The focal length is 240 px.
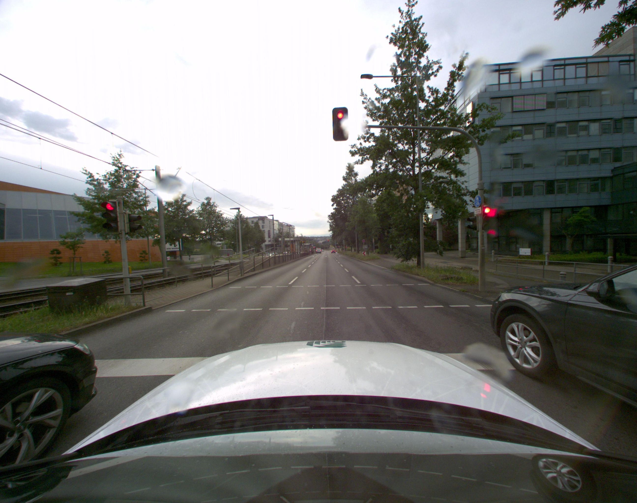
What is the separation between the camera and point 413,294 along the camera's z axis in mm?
8215

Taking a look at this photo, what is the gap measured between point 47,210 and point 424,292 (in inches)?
2118

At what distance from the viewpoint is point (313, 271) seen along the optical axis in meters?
18.2

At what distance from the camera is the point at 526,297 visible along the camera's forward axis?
2.83 metres

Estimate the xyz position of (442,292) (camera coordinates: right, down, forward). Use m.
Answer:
(4.21, 1.48, 8.36)

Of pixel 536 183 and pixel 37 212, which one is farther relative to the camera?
pixel 37 212

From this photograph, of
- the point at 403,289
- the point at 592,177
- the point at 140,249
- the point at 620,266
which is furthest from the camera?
the point at 140,249

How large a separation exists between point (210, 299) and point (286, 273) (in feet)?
27.9

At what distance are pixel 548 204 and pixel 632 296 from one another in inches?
1454

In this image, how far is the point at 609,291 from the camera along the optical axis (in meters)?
1.97

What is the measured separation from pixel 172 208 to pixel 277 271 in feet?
111

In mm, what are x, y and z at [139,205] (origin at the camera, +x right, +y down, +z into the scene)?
(-23615, -5624, 30773)

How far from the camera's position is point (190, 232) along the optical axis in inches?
1595

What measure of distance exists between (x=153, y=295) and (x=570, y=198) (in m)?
42.0

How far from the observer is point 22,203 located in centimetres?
3462

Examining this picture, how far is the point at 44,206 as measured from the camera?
3606 centimetres

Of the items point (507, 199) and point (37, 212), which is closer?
point (507, 199)

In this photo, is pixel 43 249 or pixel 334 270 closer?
pixel 334 270

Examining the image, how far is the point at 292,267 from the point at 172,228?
105 feet

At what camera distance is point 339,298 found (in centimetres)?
772

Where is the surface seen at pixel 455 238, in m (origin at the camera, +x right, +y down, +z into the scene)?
(30.07, -2.59, 54.02)

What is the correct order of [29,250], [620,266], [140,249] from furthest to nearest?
[140,249]
[29,250]
[620,266]

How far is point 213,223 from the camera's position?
5114 cm
